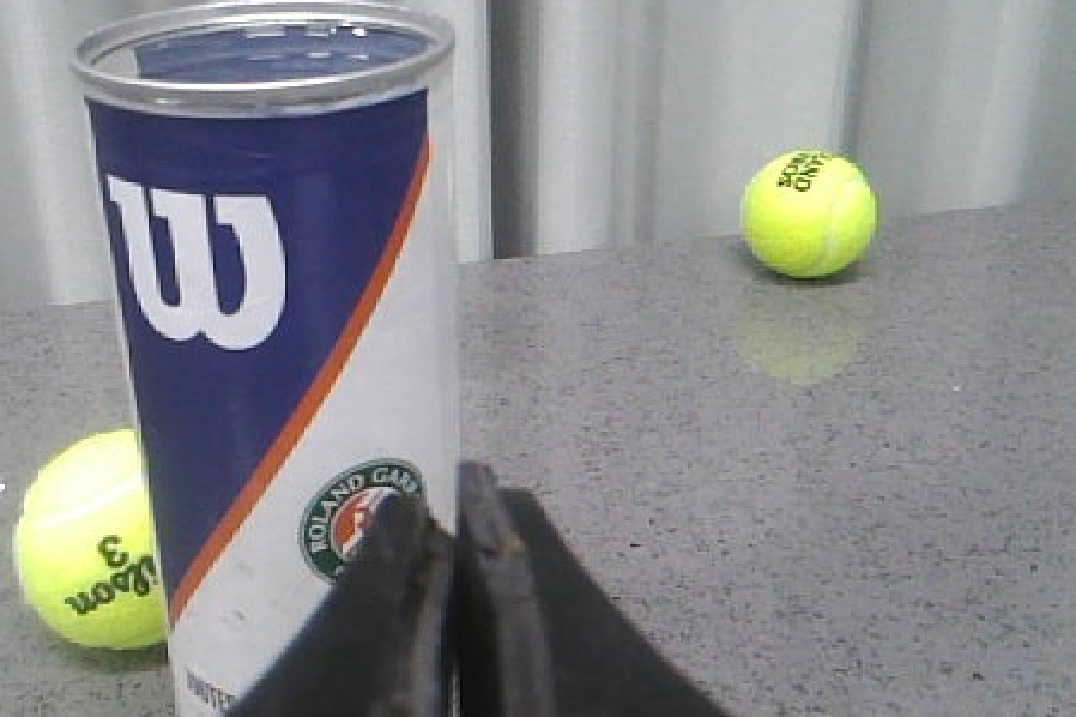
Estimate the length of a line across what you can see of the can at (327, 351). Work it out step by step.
Real size ≈ 6.6 cm
Endpoints: (130, 383), (456, 331)
Size in pixels = sqrt((456 - 130)^2 + (383 - 331)^2) = 330 px
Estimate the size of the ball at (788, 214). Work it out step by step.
Real size ≈ 6.6 cm
Endpoints: (741, 214), (875, 214)
Size in pixels = 875 - 741 = 134 px
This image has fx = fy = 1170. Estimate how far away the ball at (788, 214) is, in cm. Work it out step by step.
Depth = focal length * real size / size in pixels = 1170 * 6.6 / 134 = 57.6 cm
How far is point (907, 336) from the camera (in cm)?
56.2
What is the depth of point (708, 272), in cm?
64.0
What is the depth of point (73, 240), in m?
0.623
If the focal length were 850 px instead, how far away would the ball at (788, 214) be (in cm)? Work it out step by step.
Depth = focal length * real size / size in pixels = 850 * 6.6 / 134 = 41.9 cm
